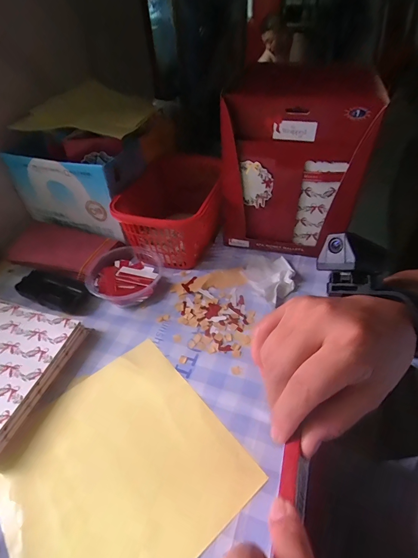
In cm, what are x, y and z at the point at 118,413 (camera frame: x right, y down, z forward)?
(-10.3, 15.4, 35.5)

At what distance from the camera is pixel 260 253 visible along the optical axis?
53.9 cm

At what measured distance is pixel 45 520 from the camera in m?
0.285

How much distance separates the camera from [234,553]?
12.7 centimetres

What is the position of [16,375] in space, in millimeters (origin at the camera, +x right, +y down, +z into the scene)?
(-228, 114, 367)

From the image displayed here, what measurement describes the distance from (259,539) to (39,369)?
0.293 meters

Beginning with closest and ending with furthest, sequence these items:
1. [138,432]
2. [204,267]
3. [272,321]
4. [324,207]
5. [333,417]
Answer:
1. [333,417]
2. [272,321]
3. [138,432]
4. [324,207]
5. [204,267]

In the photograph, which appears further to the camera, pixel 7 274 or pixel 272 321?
pixel 7 274

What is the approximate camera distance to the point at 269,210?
492 mm

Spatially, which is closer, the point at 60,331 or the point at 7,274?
the point at 60,331

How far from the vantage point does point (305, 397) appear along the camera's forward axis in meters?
0.175

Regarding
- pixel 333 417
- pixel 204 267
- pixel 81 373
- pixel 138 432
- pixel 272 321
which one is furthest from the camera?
pixel 204 267

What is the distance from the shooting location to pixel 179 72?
1630 millimetres

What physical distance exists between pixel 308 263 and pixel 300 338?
357mm

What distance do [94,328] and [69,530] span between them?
0.751ft

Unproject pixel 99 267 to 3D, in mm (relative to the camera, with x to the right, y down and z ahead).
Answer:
(-175, -18, 496)

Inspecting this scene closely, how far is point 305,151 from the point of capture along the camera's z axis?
1.399ft

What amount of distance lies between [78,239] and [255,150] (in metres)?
0.339

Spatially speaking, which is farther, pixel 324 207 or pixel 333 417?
pixel 324 207

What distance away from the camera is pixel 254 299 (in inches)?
18.20

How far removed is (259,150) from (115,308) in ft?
1.025

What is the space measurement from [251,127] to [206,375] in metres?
0.336

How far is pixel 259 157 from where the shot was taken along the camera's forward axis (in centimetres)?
44.2
